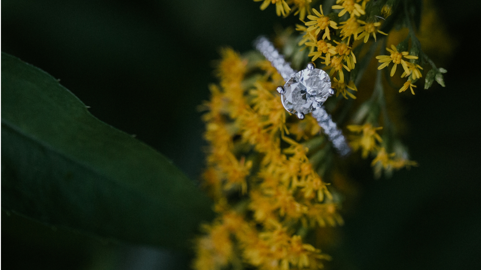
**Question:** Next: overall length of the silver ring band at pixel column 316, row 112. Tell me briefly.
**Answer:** About 1.9 cm, I think.

